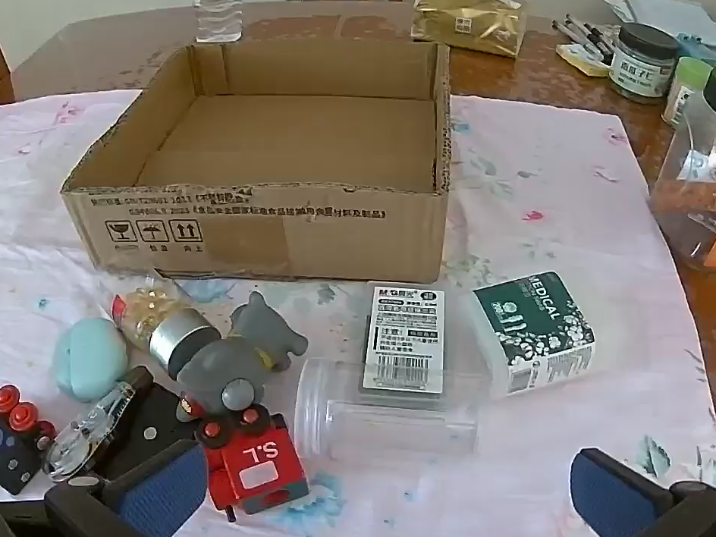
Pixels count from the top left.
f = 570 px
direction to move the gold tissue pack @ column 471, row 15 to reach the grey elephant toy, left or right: left
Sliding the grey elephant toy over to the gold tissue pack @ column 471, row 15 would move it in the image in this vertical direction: up.
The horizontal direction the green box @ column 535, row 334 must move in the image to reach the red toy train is left.
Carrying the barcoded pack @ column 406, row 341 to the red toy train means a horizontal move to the left in the frame.
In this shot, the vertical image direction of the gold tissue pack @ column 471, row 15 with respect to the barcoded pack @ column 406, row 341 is up.
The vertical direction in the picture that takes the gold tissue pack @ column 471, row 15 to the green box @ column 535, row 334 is down.
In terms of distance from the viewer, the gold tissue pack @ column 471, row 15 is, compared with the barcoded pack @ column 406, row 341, farther.
